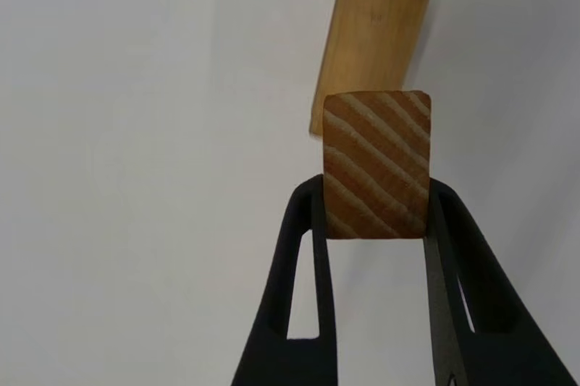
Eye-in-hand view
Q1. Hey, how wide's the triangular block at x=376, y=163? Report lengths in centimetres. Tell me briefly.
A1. About 2.4 centimeters, judging by the image.

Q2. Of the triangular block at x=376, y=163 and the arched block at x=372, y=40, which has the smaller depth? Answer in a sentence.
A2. Pretty sure it's the triangular block.

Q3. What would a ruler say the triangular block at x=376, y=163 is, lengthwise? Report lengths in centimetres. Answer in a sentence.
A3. I'd guess 3.5 centimeters.

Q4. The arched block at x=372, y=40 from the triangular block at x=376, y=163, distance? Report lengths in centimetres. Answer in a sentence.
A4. The distance is about 6.6 centimeters.

